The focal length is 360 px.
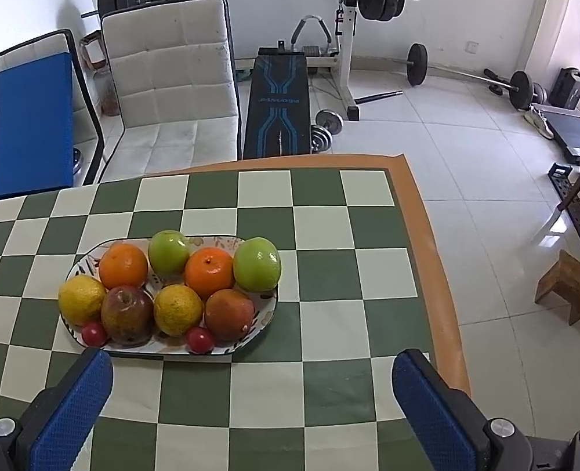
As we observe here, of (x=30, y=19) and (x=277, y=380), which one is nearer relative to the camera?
(x=277, y=380)

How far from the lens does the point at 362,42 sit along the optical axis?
2094 millimetres

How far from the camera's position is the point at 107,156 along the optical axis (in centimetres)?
111.8

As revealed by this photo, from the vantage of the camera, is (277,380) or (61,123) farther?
(61,123)

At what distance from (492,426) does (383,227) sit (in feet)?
1.456

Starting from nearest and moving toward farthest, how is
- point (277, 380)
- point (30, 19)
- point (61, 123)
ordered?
point (277, 380), point (61, 123), point (30, 19)

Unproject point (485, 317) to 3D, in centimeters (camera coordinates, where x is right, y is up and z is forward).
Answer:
(75.5, -30.1, 119.9)

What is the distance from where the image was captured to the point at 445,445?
0.246ft

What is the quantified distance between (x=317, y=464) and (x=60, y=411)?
1.078ft

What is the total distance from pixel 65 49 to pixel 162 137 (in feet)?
1.474

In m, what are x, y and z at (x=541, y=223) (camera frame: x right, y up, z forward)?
(1.293, 0.074, 1.499)

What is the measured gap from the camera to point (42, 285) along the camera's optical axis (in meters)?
0.423

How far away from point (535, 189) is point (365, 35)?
1.412 m

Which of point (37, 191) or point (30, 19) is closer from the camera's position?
point (37, 191)

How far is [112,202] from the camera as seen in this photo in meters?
0.517

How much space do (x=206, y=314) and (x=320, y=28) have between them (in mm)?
2043

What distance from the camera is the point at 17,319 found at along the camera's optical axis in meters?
0.388

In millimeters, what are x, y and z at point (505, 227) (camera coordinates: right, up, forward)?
(1020, 46, 1468)

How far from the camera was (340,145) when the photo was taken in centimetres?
172.2

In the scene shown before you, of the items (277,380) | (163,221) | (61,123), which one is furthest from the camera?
(61,123)

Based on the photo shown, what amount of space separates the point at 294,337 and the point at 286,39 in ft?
6.750

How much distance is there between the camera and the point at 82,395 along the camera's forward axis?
0.082 meters

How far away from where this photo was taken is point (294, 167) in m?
0.567
